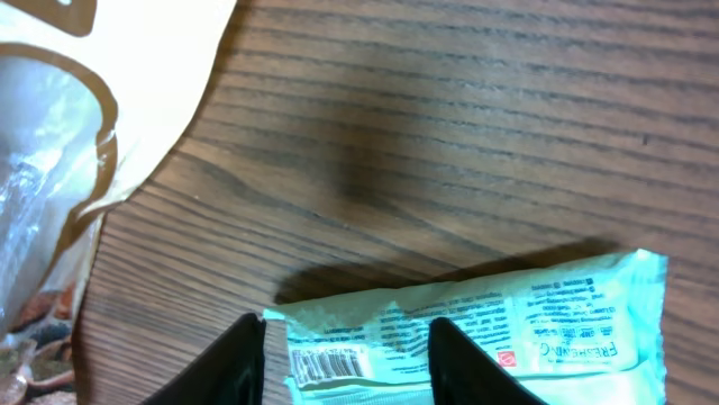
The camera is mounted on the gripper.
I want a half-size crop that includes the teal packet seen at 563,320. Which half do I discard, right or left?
Left.

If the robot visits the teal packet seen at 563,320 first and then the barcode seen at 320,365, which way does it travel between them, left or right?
Left.

